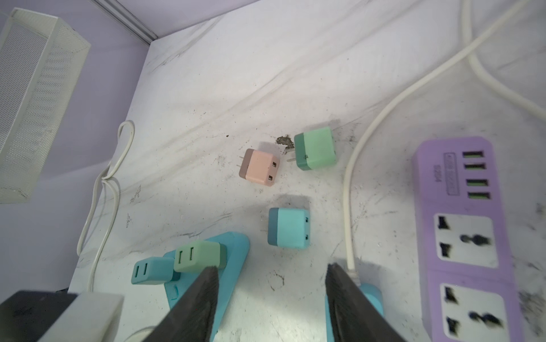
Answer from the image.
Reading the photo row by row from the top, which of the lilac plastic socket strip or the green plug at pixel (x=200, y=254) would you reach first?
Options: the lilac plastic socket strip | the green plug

the lilac plastic socket strip

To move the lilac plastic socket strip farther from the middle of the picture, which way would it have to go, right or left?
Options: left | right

right

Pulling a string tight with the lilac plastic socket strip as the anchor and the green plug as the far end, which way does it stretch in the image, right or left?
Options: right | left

left

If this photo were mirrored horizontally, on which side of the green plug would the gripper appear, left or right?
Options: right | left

left

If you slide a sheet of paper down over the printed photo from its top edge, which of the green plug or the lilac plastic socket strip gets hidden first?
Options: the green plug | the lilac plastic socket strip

the lilac plastic socket strip

